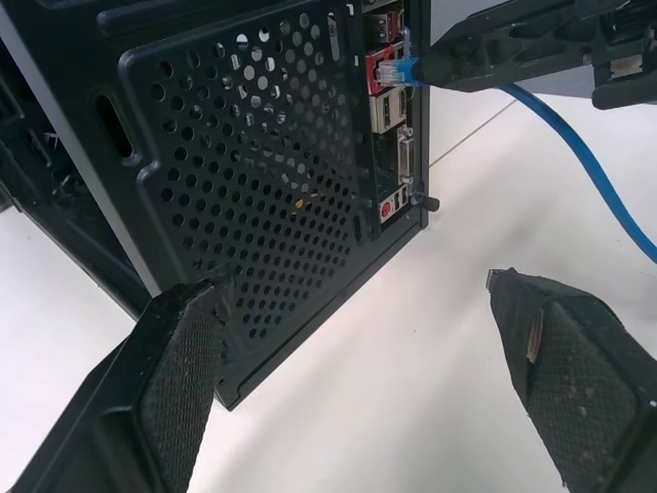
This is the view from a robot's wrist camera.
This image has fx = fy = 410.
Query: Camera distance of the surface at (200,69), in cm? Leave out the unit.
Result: 13.3
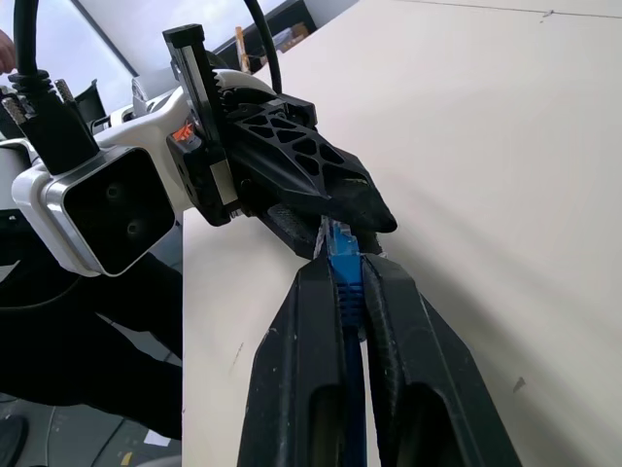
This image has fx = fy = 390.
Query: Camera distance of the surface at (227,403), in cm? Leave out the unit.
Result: 21.9
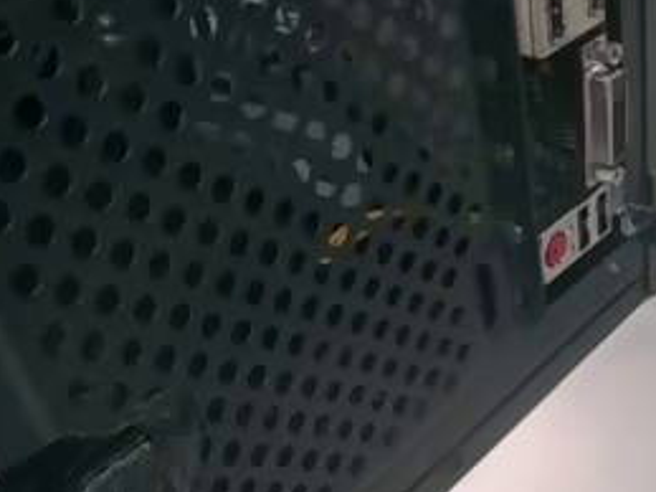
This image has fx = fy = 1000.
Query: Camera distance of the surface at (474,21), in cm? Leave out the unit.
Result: 20.0
